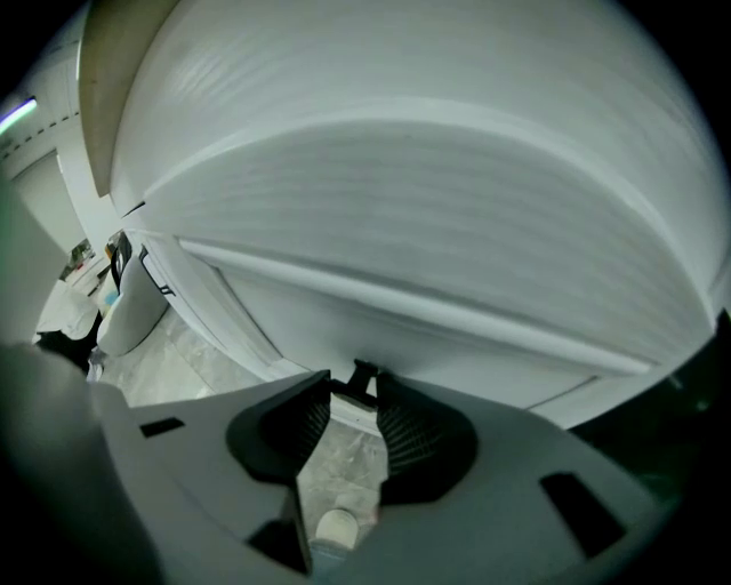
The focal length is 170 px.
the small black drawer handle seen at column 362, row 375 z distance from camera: 9.8 cm
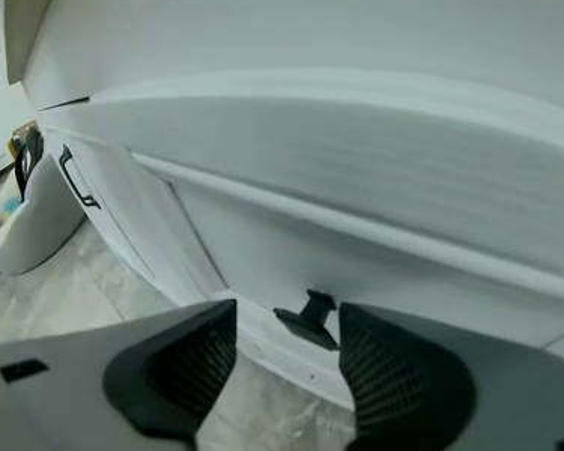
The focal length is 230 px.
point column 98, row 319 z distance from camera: 66.2 cm
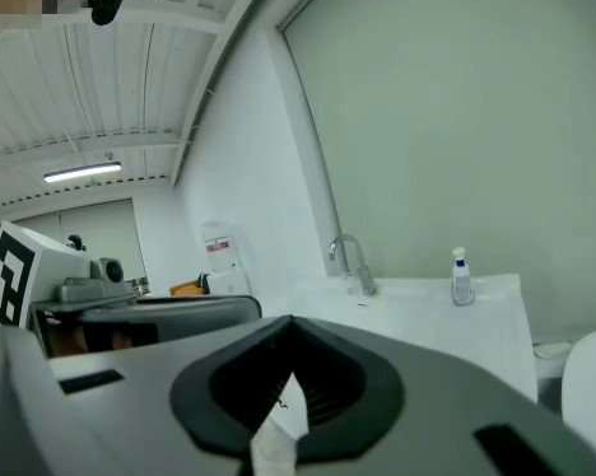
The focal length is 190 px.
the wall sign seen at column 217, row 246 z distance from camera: 155.8 cm
